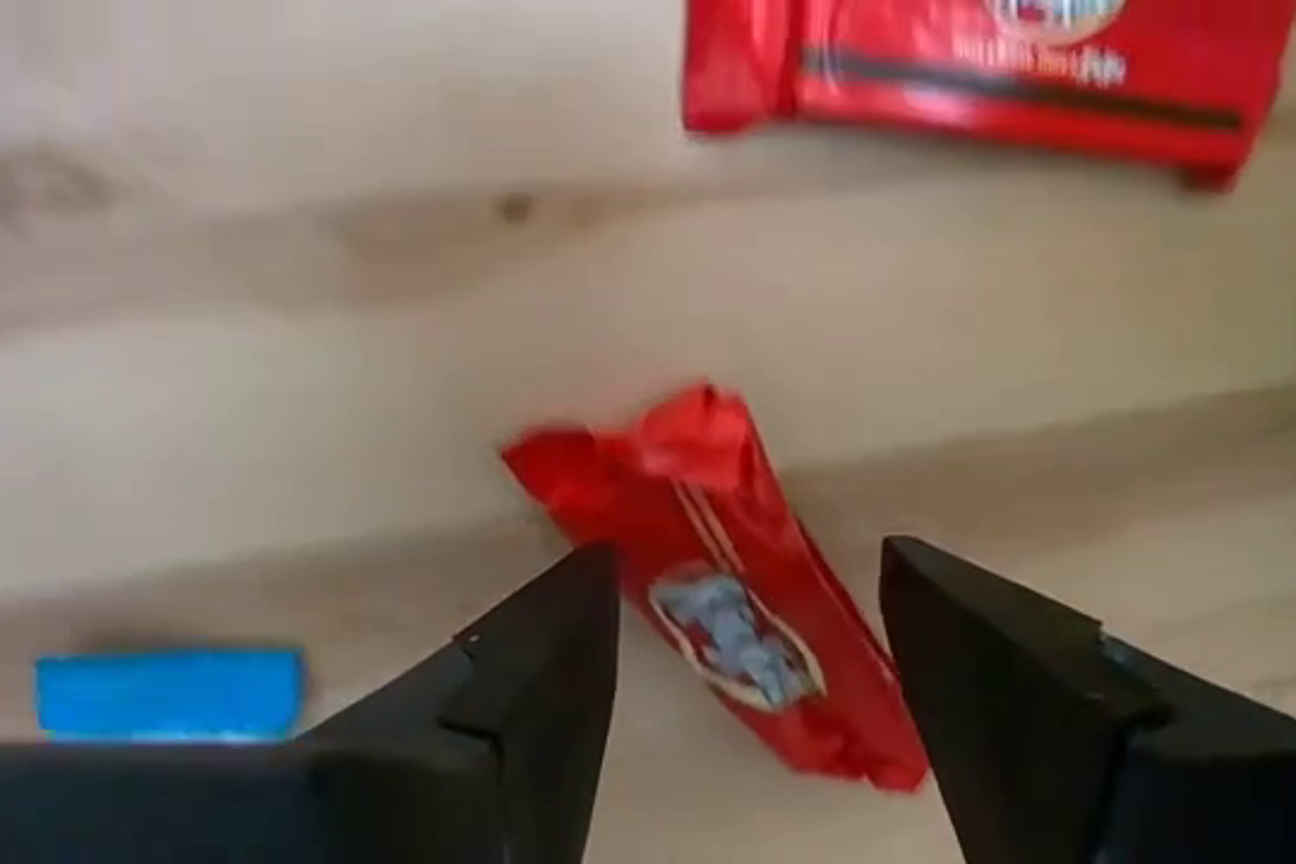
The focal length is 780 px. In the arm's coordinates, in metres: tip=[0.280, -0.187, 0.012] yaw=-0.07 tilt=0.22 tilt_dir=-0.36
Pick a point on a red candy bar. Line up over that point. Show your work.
Red candy bar: at (730, 627)
Where the gripper would land: (728, 538)
Offset right in the image ≈ 0.000 m
Offset up in the image ≈ -0.017 m
Image right, in the arm's axes = (cos(yaw), sin(yaw)) = (cos(-0.07), sin(-0.07)) = (0.998, -0.070)
Image up, in the arm's axes = (-sin(yaw), cos(yaw)) = (0.070, 0.998)
Move = offset right × image right + offset up × image up = 0.000 × (0.998, -0.070) + (-0.017) × (0.070, 0.998) = (-0.001, -0.017) m
New position = tip + move = (0.280, -0.187) + (-0.001, -0.017) = (0.279, -0.204) m
Length of the move = √((-0.001)² + (-0.017)²) = 0.017 m
Lined up already (within 0.02 m)? 0.017 < 0.02, so yes
